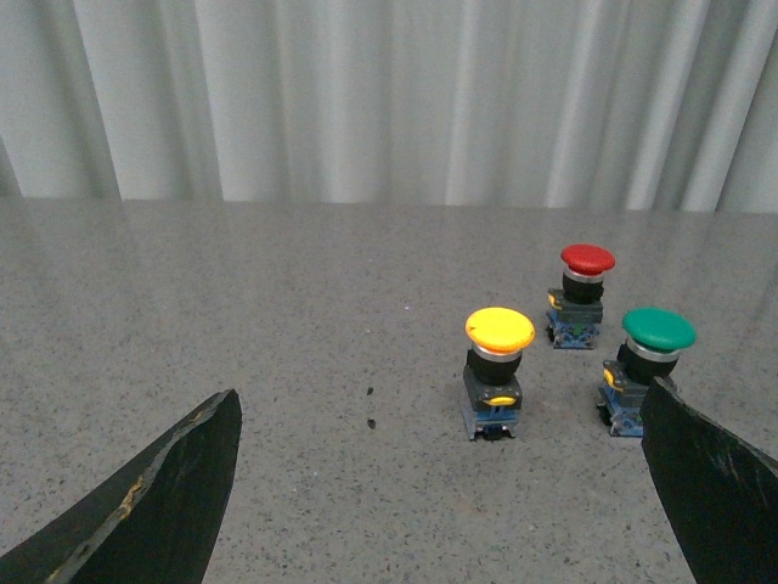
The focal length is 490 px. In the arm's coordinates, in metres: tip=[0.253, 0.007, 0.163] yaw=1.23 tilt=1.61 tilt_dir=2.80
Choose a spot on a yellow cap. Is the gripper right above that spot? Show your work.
Yellow cap: pixel (495, 329)
Going straight down, the gripper lands: below the image
Gap right in the image: about 0.053 m
Gap up in the image: about 0.152 m
Image right, in the arm's axes = (cos(yaw), sin(yaw)) = (cos(1.23), sin(1.23)) = (0.334, 0.942)
Image up, in the arm's axes = (-sin(yaw), cos(yaw)) = (-0.942, 0.334)
Move = gap right * image right + gap up * image up = 0.053 * (0.334, 0.942) + 0.152 * (-0.942, 0.334) = (-0.125, 0.101) m
Goal = tip + move = (0.253, 0.007) + (-0.125, 0.101) = (0.128, 0.108) m
Distance to move = sqrt((-0.125)^2 + 0.101^2) = 0.161 m
Lined up (within 0.02 m)? 0.161 >= 0.02, so no
